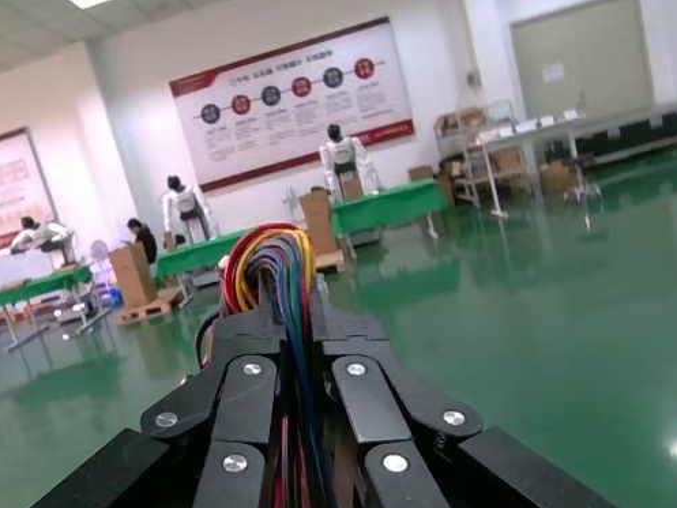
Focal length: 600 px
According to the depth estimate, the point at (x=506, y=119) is 8.4 meters from the camera.
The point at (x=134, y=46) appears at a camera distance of 8.1 meters.
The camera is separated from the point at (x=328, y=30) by 8.3 meters.
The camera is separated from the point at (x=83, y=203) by 8.3 meters.
